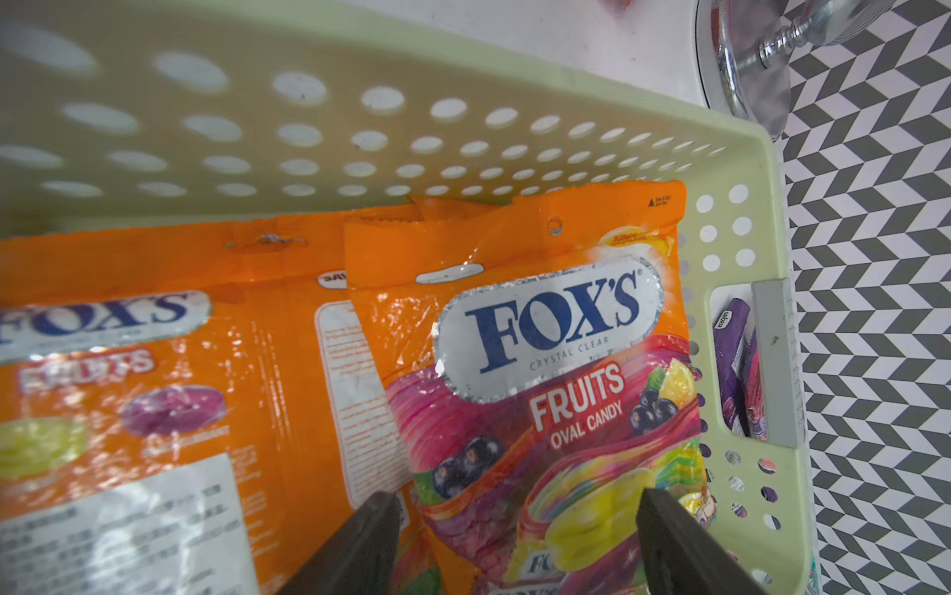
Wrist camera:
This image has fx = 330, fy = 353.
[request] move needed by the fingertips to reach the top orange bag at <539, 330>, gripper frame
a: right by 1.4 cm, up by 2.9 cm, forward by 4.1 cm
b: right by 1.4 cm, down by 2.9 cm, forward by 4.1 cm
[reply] a
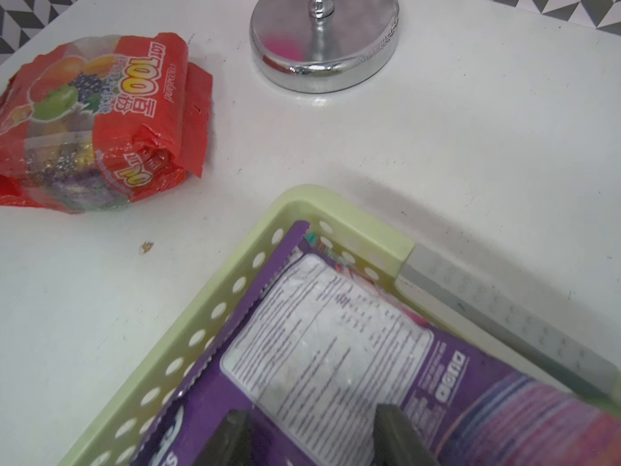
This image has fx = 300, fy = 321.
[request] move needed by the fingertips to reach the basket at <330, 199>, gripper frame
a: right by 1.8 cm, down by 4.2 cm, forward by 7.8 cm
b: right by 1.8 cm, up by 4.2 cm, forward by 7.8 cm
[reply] b
